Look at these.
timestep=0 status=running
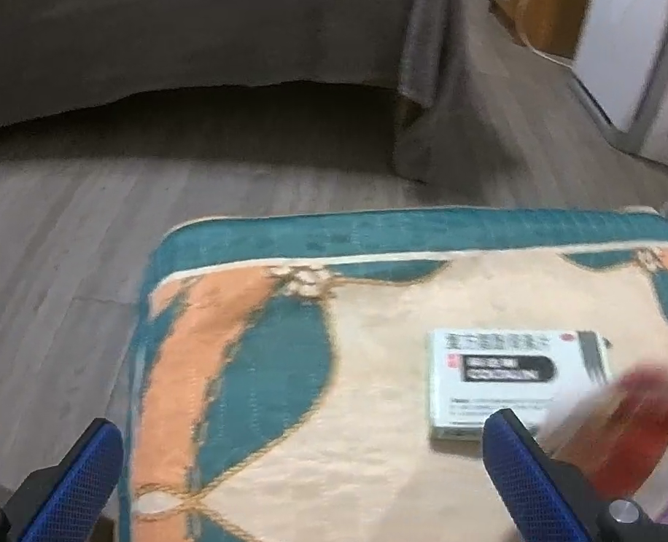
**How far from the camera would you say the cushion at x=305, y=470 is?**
~9.3 inches

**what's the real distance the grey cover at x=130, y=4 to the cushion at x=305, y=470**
~30.7 inches

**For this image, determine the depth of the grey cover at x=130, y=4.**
~24.6 inches

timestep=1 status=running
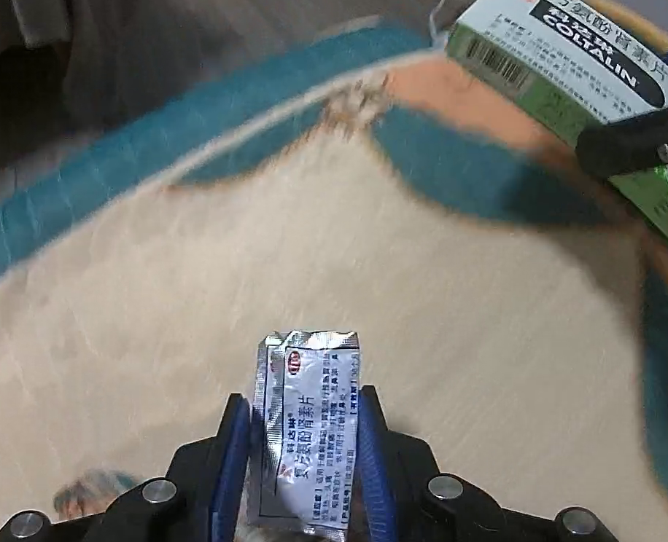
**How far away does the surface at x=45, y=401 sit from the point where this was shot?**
~6.0 inches

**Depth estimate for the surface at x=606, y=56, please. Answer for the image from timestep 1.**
~5.8 inches

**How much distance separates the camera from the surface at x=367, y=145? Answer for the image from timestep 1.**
~8.5 inches

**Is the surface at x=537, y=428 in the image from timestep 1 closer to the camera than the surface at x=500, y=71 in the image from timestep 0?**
yes

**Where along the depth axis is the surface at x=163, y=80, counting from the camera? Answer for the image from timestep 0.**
~29.0 inches

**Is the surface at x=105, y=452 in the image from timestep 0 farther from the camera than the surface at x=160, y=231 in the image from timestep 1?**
no

